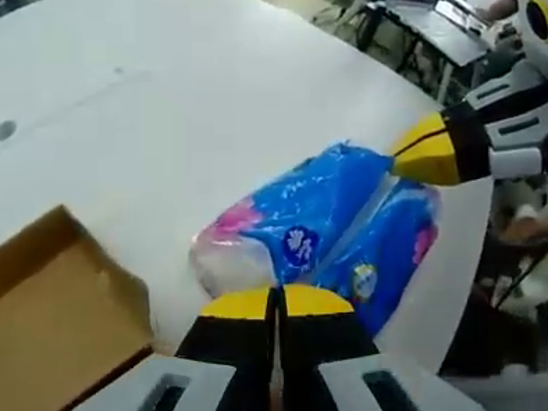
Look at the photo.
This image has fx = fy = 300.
what is distance of pixel (x=263, y=175) to the camera
(in meters) Answer in a sentence. Answer: I'd say 0.343 m.
Determine whether pixel (x=164, y=340) is located at a distance greater than 0.3 m from the camera. True or false? Answer: false
Pixel (x=431, y=229) — depth? (in meters) Tell me briefly. Answer: 0.158 m from the camera.
Pixel (x=353, y=333) — depth? (in meters) Answer in a sentence. Answer: The depth is 0.080 m.
How far is pixel (x=353, y=333) to pixel (x=431, y=229)? (in meters) Tell me briefly. Answer: Somewhere around 0.108 m.
Distance of pixel (x=177, y=311) from the lens? (in meters) Tell me briefly. Answer: 0.242 m or so.
Let me know the depth of pixel (x=53, y=10). (in meters) Tell me briefly. Answer: Close to 0.471 m.
Quick one: depth of pixel (x=96, y=2)? (in meters) Answer in a sentence. Answer: It's 0.520 m away.
